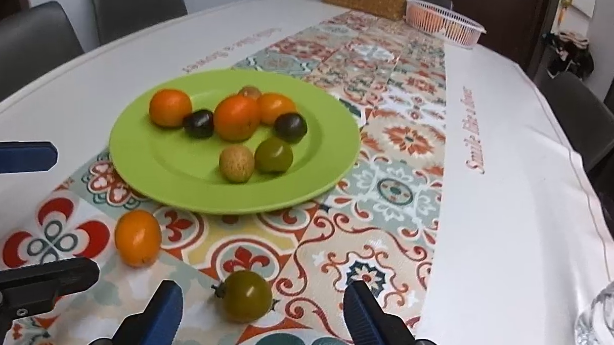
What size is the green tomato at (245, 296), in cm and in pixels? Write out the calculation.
Physical span ≈ 2.7 cm
Edge pixels: (233, 272), (257, 319)
Span in the image = √((257 - 233)² + (319 - 272)²) = 53 px
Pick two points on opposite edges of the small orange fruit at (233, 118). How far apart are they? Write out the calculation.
Physical span ≈ 3.8 cm
Edge pixels: (213, 118), (260, 118)
Span in the image = 260 - 213 = 47 px
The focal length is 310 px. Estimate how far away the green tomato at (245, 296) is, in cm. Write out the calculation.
Distance from the camera = focal length · physical span / span in the image = 310 · 2.7 / 53 = 15.8 cm
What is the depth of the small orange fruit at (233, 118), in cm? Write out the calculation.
Distance from the camera = focal length · physical span / span in the image = 310 · 3.8 / 47 = 25.1 cm
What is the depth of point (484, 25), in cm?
147.6
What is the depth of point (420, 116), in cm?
33.0
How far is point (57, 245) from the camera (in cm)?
18.5
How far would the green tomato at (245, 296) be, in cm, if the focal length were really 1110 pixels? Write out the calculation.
Distance from the camera = focal length · physical span / span in the image = 1110 · 2.7 / 53 = 56.5 cm
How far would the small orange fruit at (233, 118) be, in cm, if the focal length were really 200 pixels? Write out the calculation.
Distance from the camera = focal length · physical span / span in the image = 200 · 3.8 / 47 = 16.2 cm
